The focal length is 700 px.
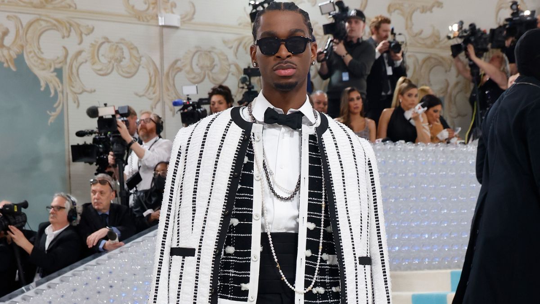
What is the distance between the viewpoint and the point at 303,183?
6.02 feet

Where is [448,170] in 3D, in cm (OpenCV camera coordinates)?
(128, 13, 503)

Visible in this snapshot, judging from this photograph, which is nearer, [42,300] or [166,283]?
[166,283]

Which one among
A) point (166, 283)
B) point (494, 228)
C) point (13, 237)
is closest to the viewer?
point (166, 283)

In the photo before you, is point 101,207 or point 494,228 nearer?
point 494,228

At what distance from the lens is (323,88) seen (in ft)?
25.1

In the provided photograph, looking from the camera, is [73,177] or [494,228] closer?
[494,228]

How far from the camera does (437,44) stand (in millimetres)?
8789

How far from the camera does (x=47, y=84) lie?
7.09 metres

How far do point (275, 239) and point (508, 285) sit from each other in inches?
47.7

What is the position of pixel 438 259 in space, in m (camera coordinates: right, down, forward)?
(1.09, 0.70, 4.54)

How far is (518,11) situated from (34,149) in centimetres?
540

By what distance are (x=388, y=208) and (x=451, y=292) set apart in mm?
740

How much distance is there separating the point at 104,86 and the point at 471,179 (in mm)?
3968

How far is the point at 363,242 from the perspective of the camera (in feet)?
6.15

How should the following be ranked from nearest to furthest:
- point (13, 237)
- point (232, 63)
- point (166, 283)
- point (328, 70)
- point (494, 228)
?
point (166, 283) → point (494, 228) → point (13, 237) → point (328, 70) → point (232, 63)

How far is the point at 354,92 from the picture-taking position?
18.8ft

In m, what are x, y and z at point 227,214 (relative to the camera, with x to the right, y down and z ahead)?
(-0.11, 0.16, 1.79)

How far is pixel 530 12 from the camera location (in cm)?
775

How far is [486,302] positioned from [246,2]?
5.86m

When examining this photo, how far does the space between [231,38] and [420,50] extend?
7.99 ft

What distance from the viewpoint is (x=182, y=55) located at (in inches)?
300

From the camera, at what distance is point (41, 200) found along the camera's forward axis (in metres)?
6.93
